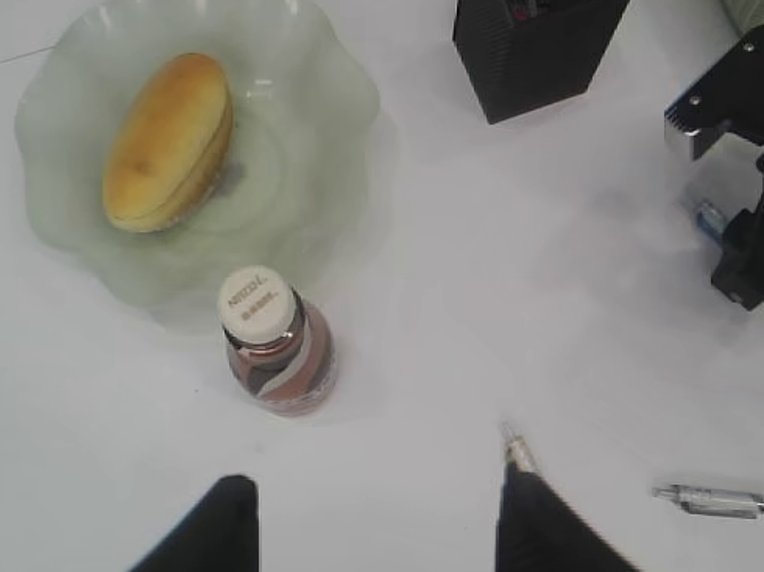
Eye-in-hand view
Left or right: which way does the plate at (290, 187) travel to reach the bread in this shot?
left
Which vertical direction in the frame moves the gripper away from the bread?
down
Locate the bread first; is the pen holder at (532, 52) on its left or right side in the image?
right
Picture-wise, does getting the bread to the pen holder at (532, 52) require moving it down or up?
up
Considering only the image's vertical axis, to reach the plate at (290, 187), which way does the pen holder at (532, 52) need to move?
down
